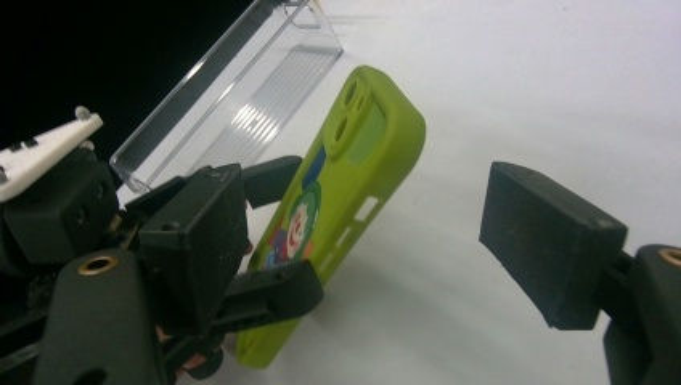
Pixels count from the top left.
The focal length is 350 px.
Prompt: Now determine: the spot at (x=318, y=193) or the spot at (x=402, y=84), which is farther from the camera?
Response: The spot at (x=402, y=84).

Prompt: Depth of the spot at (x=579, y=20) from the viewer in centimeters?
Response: 26.4 cm.

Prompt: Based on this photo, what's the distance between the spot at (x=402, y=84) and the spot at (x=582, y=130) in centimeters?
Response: 15.4 cm.

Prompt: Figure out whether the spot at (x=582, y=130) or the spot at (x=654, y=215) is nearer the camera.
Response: The spot at (x=654, y=215).

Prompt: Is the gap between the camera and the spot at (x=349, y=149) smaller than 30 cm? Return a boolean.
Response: True

